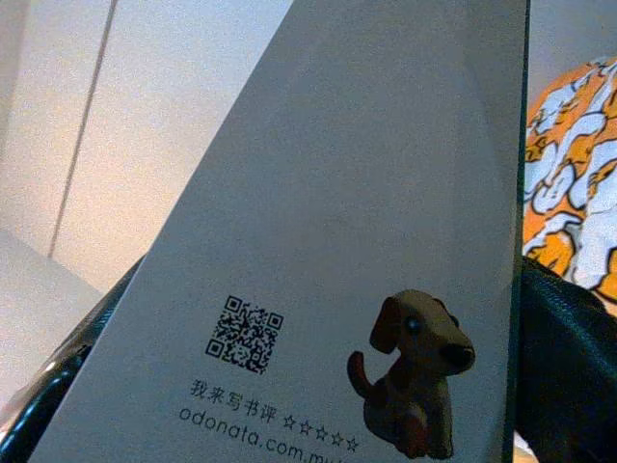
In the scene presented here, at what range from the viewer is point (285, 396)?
0.062 meters

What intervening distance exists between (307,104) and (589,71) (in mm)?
1018

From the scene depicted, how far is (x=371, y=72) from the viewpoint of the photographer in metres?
0.084

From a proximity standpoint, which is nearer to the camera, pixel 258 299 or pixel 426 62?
pixel 258 299

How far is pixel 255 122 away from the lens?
0.074 m

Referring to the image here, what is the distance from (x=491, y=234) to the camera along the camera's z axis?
75 mm

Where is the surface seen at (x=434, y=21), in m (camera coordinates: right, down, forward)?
(0.031, -0.050, 0.095)

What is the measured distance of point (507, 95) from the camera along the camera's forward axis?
88 millimetres

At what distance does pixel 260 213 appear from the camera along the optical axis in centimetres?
6.9

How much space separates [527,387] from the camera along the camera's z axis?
68 millimetres

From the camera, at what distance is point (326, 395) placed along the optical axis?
0.209ft

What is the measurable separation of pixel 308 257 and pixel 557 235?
0.633 meters

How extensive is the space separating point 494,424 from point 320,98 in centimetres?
6.6

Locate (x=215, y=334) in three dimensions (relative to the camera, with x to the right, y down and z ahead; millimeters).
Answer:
(-15, 17, 63)

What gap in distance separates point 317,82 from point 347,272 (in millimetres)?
40

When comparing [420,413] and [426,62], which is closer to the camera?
[420,413]

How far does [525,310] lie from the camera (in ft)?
0.231

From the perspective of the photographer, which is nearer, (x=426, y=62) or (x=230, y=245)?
(x=230, y=245)

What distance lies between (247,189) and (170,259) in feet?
0.058

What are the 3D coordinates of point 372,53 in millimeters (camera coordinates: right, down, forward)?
(14, -39, 87)
